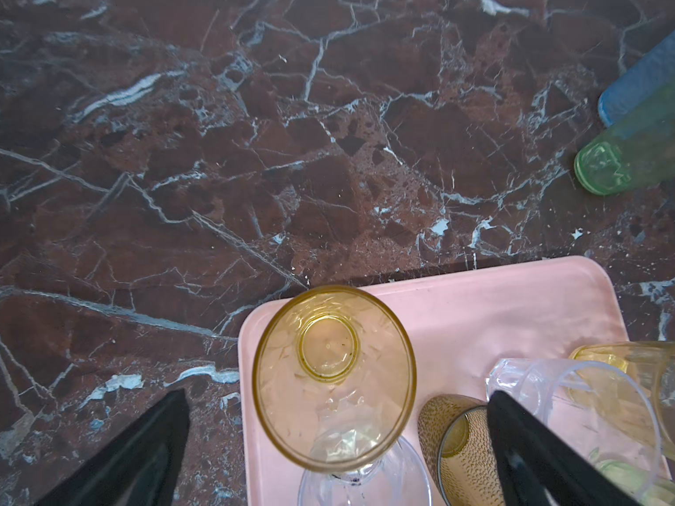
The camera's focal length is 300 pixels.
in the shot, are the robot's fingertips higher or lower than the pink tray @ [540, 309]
The robot's fingertips are lower in the shot.
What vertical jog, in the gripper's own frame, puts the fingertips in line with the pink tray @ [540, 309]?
Shift 4.3 in down.
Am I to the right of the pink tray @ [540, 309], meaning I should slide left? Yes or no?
No
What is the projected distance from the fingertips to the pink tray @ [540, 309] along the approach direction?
The pink tray @ [540, 309]: 7.2 in.
